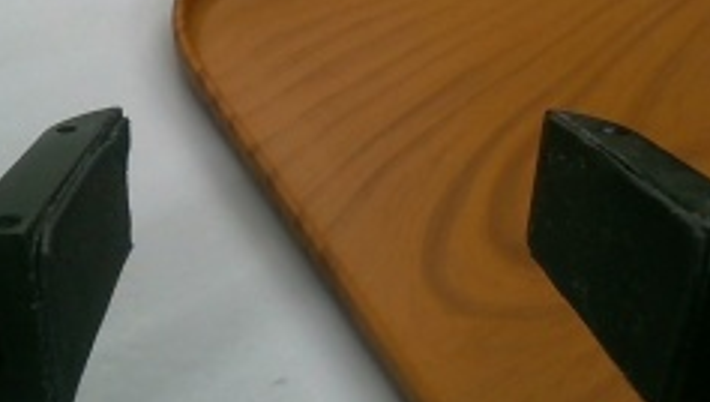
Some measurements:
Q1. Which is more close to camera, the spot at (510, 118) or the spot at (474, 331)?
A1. the spot at (474, 331)

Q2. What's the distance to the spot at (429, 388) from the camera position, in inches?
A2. 6.5 in

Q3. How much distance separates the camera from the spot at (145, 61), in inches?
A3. 7.0 in

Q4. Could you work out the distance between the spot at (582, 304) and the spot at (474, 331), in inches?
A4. 3.2 in

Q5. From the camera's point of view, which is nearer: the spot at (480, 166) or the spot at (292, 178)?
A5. the spot at (292, 178)

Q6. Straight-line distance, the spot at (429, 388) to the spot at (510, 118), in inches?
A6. 3.7 in

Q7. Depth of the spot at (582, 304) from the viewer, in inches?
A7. 3.9 in

